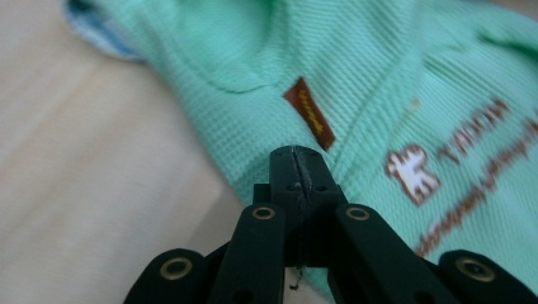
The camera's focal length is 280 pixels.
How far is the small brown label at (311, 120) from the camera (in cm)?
10.6
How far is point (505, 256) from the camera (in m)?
0.10
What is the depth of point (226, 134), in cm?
9.6
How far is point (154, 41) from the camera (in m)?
0.10
